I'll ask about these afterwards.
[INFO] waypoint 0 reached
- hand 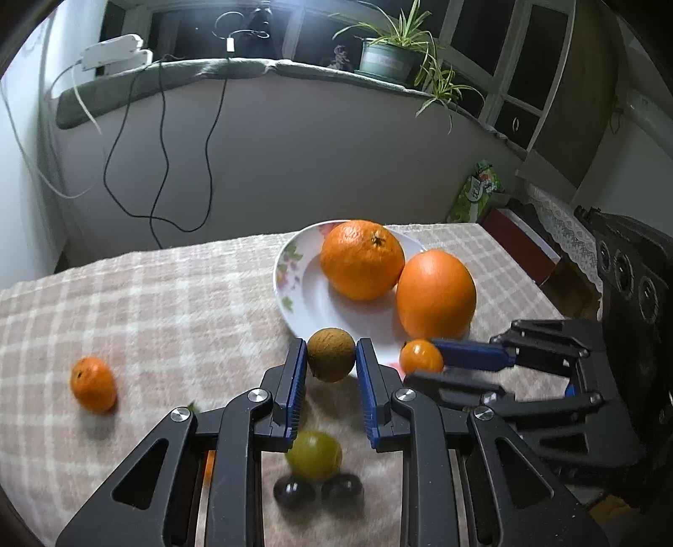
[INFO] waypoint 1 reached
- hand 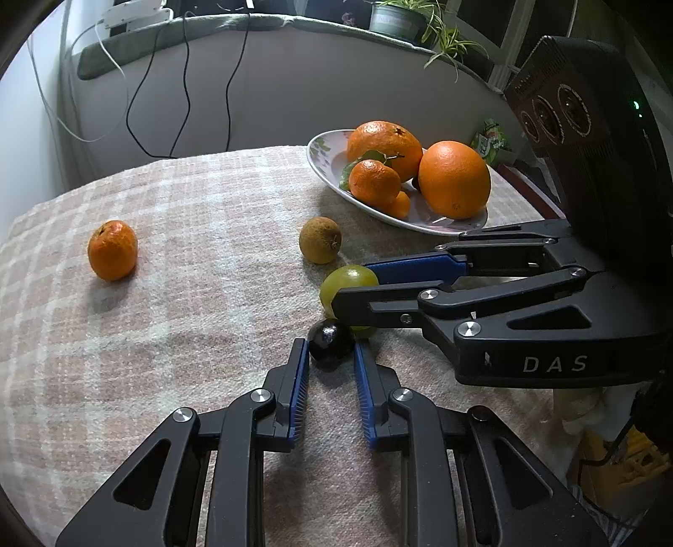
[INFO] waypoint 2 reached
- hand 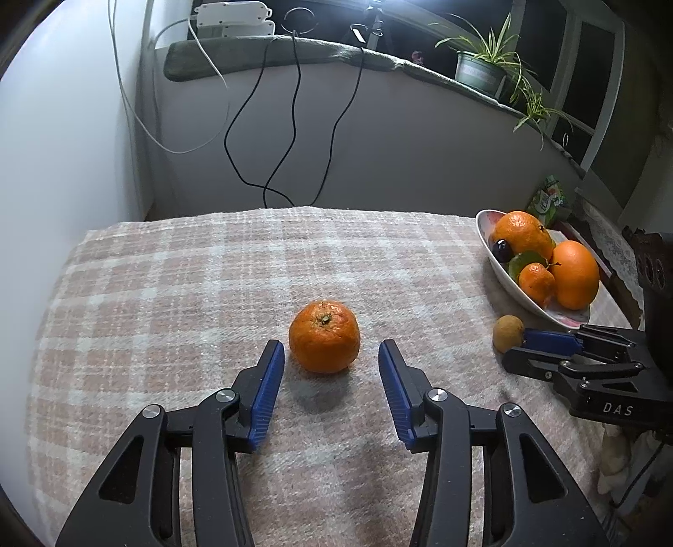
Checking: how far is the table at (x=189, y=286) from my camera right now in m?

0.161 metres

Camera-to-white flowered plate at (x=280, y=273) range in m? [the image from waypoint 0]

0.201 metres

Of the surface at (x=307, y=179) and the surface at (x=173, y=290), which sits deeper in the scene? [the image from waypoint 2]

the surface at (x=307, y=179)

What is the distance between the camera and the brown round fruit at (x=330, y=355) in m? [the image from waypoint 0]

0.116 metres

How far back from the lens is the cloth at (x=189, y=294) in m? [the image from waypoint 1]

0.137 metres

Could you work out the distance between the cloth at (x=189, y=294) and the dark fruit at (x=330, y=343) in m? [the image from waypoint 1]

0.088 metres

